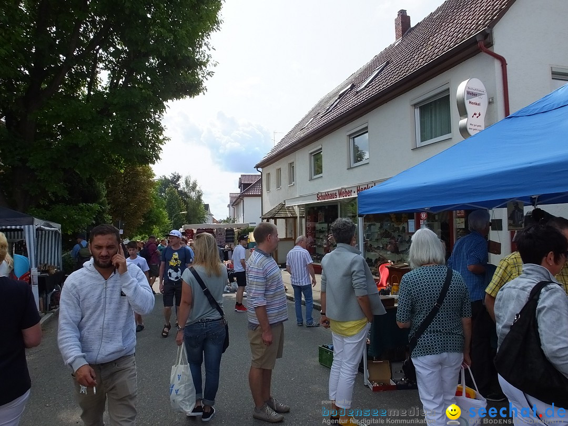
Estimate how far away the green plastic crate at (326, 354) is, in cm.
512.1
